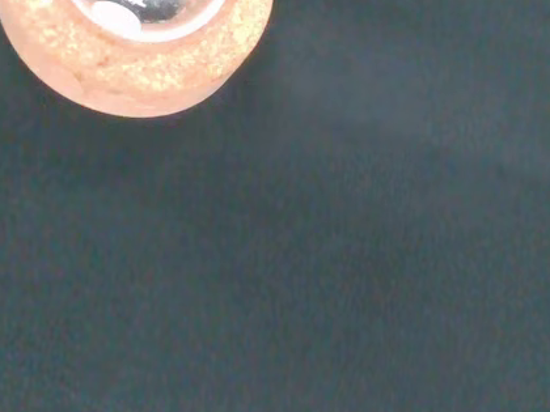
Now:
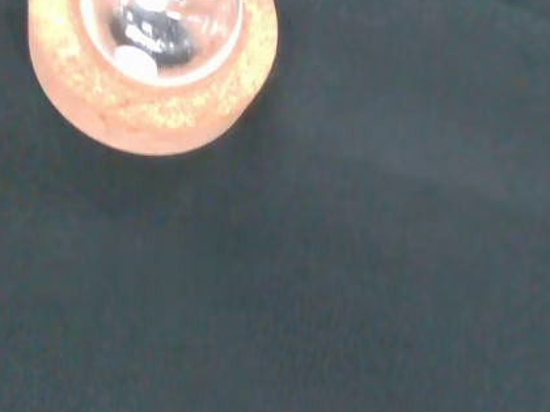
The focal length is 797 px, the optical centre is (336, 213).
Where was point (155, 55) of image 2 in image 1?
[137, 9]
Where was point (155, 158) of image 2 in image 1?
[138, 122]
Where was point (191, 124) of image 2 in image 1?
[179, 86]
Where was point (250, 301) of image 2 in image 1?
[244, 276]
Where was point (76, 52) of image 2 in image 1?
[48, 5]
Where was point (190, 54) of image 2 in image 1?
[177, 7]
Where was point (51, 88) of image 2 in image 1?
[21, 44]
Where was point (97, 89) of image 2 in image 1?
[72, 46]
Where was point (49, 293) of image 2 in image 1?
[24, 271]
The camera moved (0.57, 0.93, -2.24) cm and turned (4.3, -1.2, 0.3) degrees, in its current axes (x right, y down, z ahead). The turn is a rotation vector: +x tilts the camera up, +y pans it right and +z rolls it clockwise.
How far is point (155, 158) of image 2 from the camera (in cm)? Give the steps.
In image 1: (138, 122)
Lens distortion: small
With the camera's turn undone = (138, 122) rotated by (-4.3, 1.2, -0.3) degrees = (156, 183)
Parallax in y = 183 − 158 = 25 px
Pixels from centre = 183 − 213 = -30 px
Depth = (focal length × move down − pixels from centre × move ahead) ÷ parallax = (797 × 0.93 − (-30) × (-2.24)) ÷ 25 = (741.21 − 67.2) ÷ 25 = 674.01 ÷ 25 = 27.0 cm
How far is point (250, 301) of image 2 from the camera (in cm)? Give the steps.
In image 1: (244, 276)
Lens distortion: small
With the camera's turn undone = (244, 276) rotated by (-4.3, 1.2, -0.3) degrees = (261, 337)
Parallax in y = 337 − 301 = 36 px
Pixels from centre = 337 − 213 = 124 px
Depth = (focal length × move down − pixels from centre × move ahead) ÷ parallax = (797 × 0.93 − 124 × (-2.24)) ÷ 36 = (741.21 − (-277.76)) ÷ 36 = 1018.97 ÷ 36 = 28.3 cm
